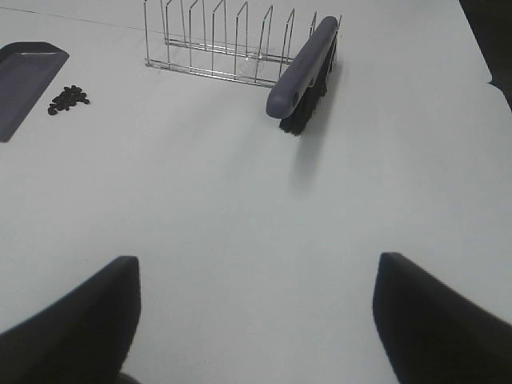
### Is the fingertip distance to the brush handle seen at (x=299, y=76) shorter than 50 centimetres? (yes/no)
Yes.

